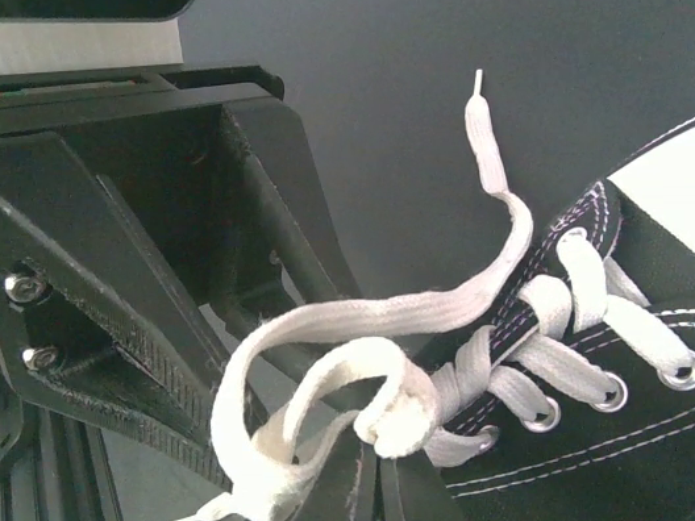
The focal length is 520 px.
The real-world distance between point (120,32) and point (631,62) is approximately 18.2 cm.
Point (631,62) has a depth from the camera of 19.8 cm.
In camera coordinates, point (120,32) has a depth of 12.6 cm.
Point (631,472) sits 11.4 cm from the camera.
Point (470,362) lies at roughly 11.6 cm from the camera.
The distance from the camera to point (604,337) is 12.2 cm.
